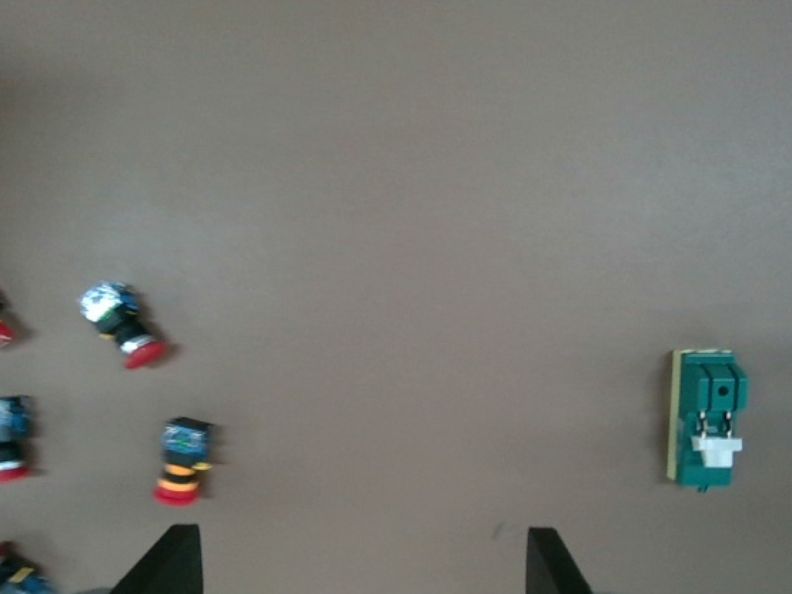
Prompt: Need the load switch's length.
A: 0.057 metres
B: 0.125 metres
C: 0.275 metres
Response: B

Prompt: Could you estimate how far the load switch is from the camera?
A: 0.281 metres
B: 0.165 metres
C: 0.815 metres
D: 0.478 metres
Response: D

